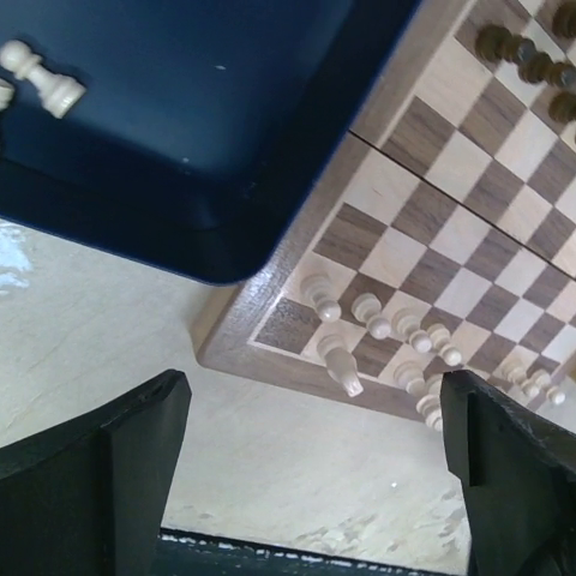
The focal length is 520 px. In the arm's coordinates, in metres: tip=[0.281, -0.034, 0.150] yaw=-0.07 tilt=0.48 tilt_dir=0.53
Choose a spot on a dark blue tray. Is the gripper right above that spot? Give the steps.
Dark blue tray: pixel (169, 174)
Going straight down, the gripper lands at: (222, 207)
Error right in the picture ≈ -0.021 m
Error up in the picture ≈ 0.020 m
Picture right, in the arm's axes = (cos(yaw), sin(yaw)) = (cos(-0.07), sin(-0.07)) = (0.998, -0.070)
Picture up, in the arm's axes = (-sin(yaw), cos(yaw)) = (0.070, 0.998)
Move = error right × picture right + error up × picture up = -0.021 × (0.998, -0.070) + 0.020 × (0.070, 0.998) = (-0.020, 0.021) m
Goal = tip + move = (0.281, -0.034) + (-0.020, 0.021) = (0.261, -0.013) m
Length of the move = √((-0.020)² + 0.021²) = 0.029 m
Lined up (within 0.02 m)? 0.029 ≥ 0.02, so no
